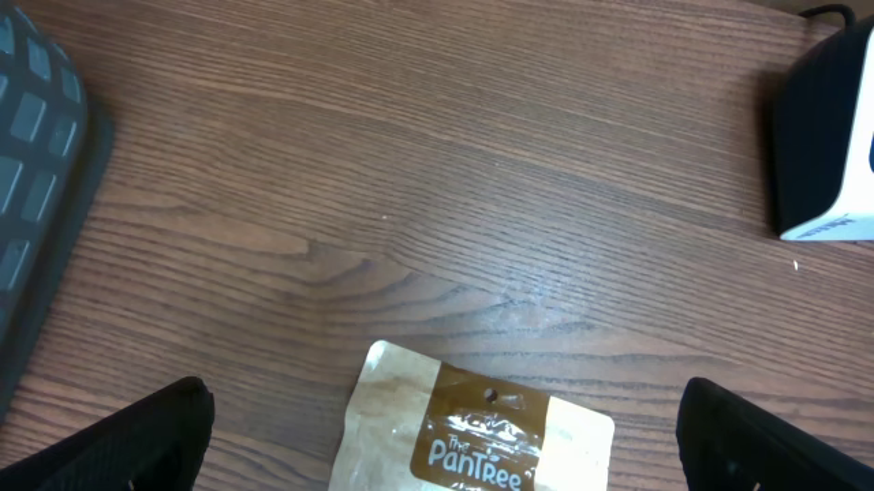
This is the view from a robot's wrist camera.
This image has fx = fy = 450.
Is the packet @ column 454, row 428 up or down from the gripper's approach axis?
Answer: down
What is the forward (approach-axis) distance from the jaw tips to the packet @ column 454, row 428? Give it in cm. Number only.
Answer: 10.8
